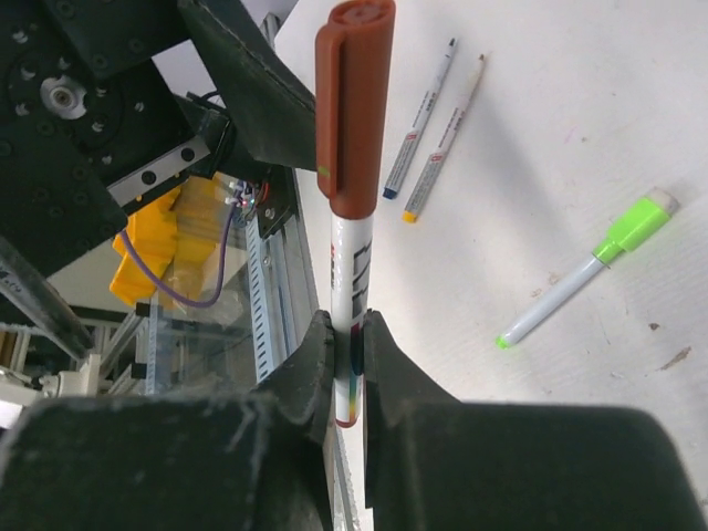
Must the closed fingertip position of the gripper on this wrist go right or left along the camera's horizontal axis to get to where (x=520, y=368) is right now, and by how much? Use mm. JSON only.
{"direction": "right", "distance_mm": 95}

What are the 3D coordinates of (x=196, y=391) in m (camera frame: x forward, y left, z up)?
(0.602, 0.224, -0.172)

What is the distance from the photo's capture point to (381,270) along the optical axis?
350 millimetres

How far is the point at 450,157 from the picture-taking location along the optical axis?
31.8 cm

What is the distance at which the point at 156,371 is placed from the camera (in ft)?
2.385

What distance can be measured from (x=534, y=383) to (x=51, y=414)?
241mm

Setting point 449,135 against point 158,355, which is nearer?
point 449,135

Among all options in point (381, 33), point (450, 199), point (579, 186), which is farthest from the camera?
point (450, 199)

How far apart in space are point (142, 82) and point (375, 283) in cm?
22.2

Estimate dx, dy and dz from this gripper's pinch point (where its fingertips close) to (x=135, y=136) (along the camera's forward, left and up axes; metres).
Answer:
(0.031, 0.092, 0.073)

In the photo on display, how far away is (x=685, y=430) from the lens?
0.596ft

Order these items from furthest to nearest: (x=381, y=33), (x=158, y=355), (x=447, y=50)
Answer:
(x=158, y=355)
(x=447, y=50)
(x=381, y=33)

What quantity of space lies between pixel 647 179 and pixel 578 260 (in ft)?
0.168

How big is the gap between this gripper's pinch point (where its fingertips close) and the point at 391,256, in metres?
0.199

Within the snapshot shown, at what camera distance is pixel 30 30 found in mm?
151

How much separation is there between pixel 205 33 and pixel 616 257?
212 mm

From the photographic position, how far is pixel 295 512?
0.052m

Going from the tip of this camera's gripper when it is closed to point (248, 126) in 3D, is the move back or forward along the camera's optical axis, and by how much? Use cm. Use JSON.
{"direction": "forward", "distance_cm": 2.3}

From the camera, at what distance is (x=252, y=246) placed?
54.5cm

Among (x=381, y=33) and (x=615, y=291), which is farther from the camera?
(x=615, y=291)

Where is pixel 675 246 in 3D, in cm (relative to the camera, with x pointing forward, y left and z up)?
(19.9, -14.9, 1.0)

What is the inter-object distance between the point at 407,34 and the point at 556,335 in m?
0.304

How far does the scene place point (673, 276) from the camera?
197mm

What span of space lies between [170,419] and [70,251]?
0.537 feet

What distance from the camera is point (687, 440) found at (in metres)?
0.180

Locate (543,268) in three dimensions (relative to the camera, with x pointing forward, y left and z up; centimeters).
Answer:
(24.5, -10.7, 0.0)

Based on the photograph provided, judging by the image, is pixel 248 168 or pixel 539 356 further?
pixel 248 168
